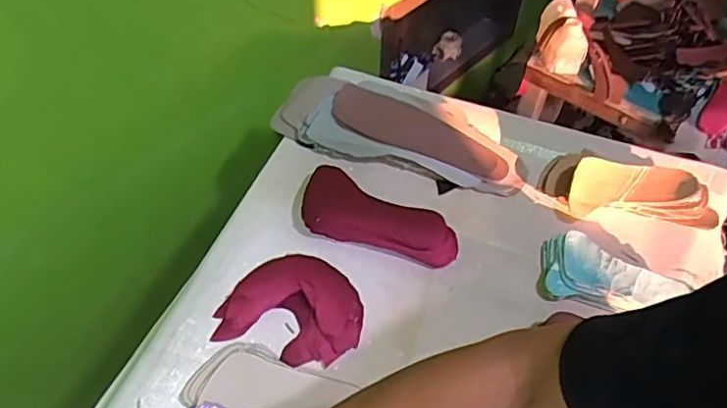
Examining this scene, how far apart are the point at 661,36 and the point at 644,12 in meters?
0.09

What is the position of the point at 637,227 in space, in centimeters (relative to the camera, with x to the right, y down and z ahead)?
(35.6, 3.0, 76.1)

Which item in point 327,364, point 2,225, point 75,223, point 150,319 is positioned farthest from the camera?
point 150,319

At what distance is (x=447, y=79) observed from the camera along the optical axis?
1.65 metres

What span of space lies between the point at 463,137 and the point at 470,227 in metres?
0.15

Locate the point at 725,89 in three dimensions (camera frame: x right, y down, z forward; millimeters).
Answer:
(603, -190, 977)

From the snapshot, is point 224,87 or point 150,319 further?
point 150,319

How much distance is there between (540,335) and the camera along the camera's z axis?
14.58 inches

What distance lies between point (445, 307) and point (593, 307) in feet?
0.56

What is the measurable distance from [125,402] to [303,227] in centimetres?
27.9

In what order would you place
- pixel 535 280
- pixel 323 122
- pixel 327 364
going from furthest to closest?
pixel 323 122, pixel 535 280, pixel 327 364

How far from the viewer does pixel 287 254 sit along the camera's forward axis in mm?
709

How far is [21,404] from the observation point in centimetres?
107.3

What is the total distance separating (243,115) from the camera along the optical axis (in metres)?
1.09

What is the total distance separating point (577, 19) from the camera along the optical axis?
3.436ft

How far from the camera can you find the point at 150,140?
103.4cm

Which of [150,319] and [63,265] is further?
[150,319]

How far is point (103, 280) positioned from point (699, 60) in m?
1.14

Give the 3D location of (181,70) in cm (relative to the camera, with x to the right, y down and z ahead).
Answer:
(-29.3, -21.6, 97.3)

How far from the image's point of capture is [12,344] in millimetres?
988

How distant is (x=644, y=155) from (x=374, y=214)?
1.311 feet

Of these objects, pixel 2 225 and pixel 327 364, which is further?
pixel 2 225

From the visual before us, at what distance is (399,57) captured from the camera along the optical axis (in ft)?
4.95
